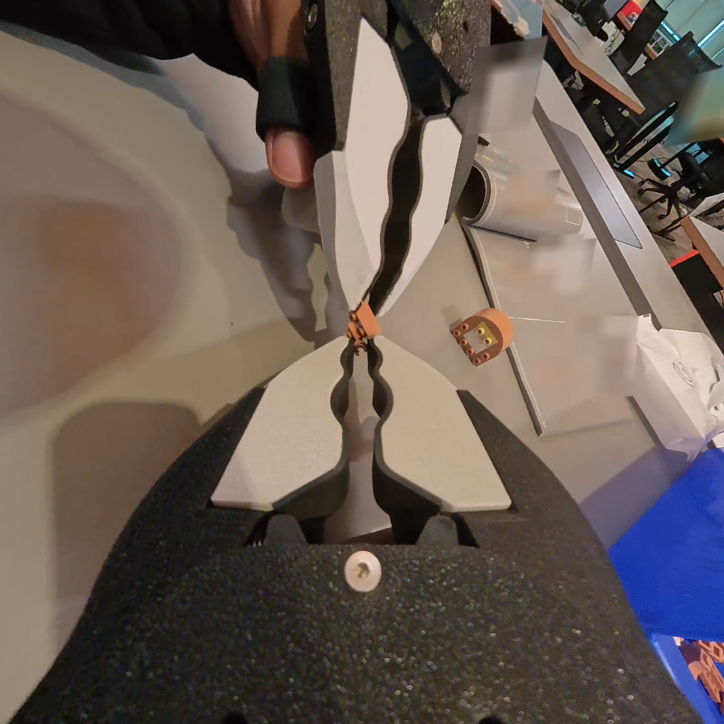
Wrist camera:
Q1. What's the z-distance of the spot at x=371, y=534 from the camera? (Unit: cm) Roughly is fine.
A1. About 14 cm

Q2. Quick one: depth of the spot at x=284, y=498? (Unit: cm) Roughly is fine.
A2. About 6 cm

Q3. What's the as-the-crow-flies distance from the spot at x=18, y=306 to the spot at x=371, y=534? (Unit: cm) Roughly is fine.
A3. About 18 cm

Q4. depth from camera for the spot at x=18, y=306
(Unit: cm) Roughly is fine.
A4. About 12 cm

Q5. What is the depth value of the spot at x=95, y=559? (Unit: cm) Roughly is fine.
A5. About 10 cm

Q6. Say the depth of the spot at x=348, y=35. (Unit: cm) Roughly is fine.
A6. About 9 cm

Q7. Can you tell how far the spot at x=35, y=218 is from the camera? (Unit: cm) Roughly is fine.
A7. About 14 cm

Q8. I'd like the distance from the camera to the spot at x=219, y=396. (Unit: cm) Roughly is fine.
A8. About 14 cm

